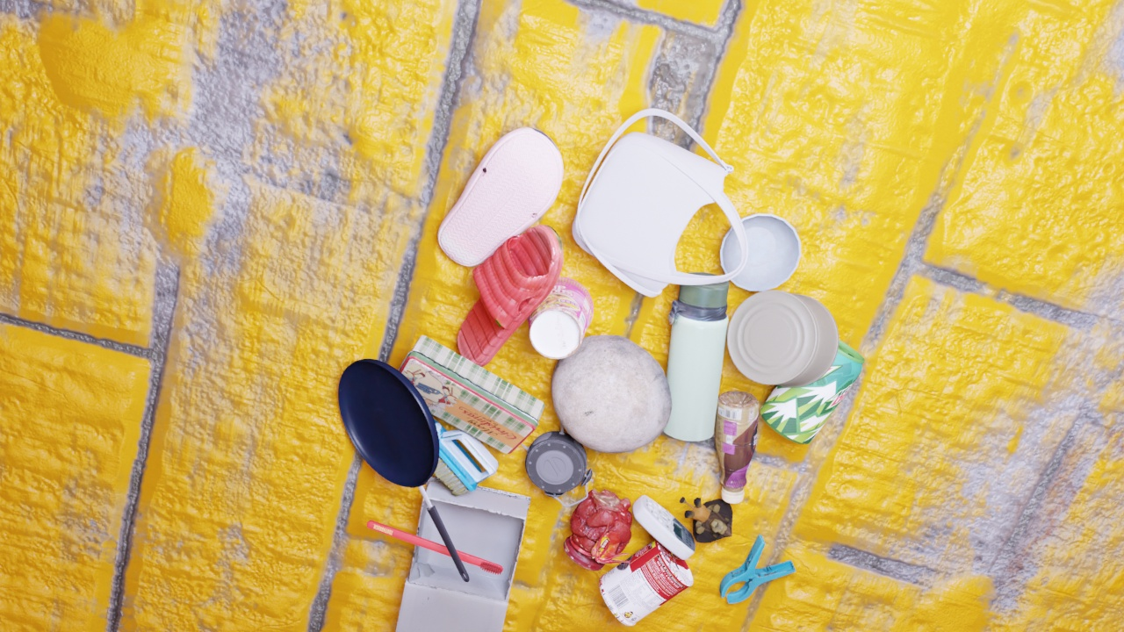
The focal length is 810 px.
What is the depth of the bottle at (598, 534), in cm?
120.4
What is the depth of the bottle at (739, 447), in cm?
117.1
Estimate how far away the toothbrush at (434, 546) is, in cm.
118.6
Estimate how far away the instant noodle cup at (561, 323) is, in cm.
109.4
